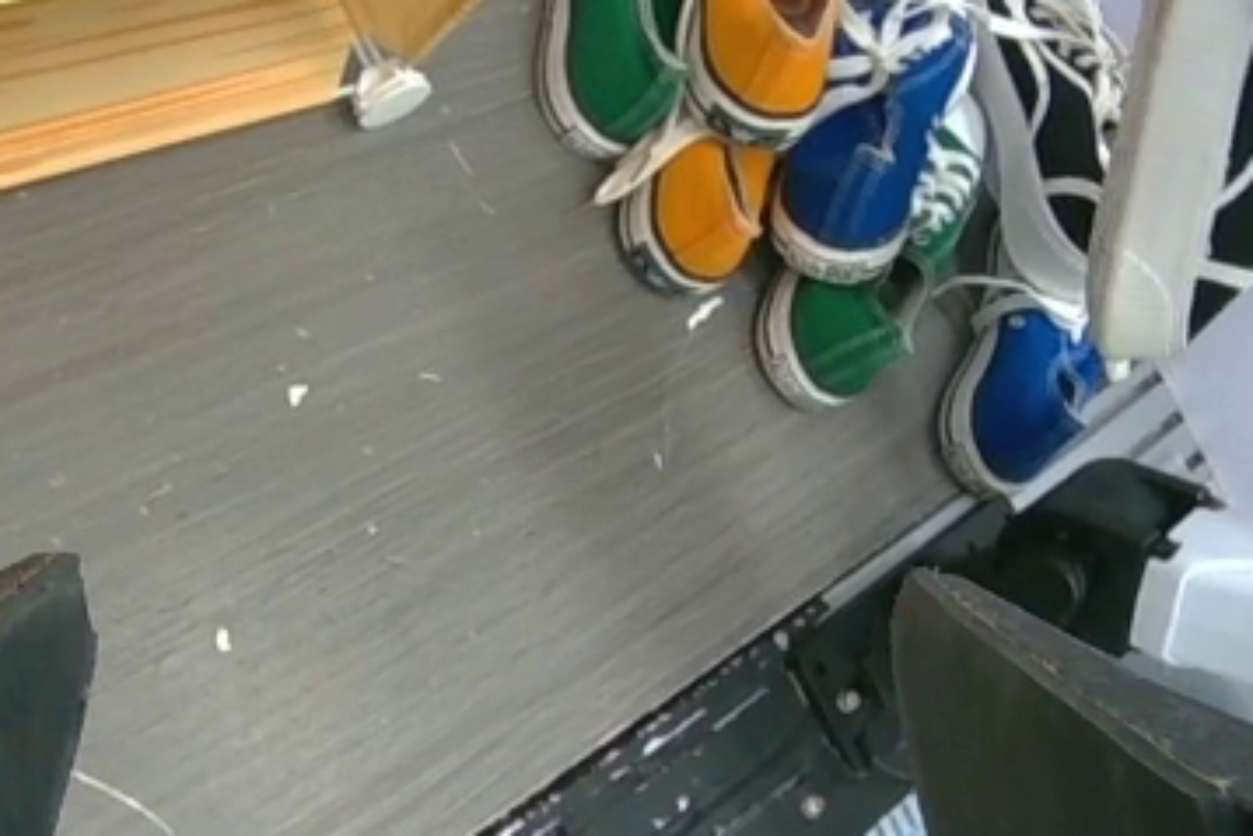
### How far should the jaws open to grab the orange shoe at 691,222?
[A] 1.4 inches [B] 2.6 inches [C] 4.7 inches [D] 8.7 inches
B

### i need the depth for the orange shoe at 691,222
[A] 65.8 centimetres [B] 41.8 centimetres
A

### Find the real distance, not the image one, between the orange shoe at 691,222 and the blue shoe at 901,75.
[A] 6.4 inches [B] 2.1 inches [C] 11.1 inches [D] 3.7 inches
A

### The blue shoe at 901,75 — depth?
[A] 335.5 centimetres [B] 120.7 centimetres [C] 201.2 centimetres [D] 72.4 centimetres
D

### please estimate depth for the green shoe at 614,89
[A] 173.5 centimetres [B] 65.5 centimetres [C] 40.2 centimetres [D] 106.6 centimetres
B

